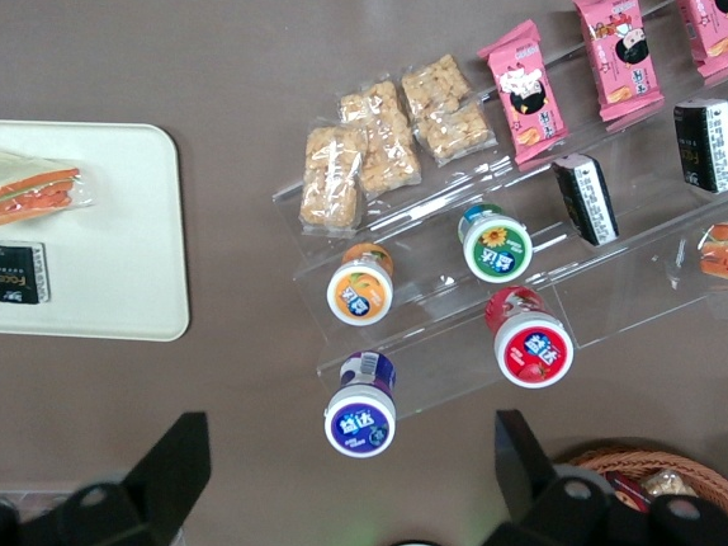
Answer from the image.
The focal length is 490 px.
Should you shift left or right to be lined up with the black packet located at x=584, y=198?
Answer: right
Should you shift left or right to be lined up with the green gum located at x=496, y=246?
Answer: right
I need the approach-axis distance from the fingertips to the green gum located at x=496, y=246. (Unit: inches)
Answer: around 9.8 in
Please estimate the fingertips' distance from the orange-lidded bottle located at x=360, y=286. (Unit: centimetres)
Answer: around 25.6 cm
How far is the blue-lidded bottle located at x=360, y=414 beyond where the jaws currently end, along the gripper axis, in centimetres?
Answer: around 20.5 cm
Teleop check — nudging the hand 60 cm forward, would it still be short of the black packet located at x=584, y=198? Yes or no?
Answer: no
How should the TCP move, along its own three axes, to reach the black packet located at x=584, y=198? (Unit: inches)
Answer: right 6.9 in, up 2.4 in, forward 10.7 in
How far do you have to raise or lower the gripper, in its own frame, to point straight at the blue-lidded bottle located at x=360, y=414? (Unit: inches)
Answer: down 4.0 in
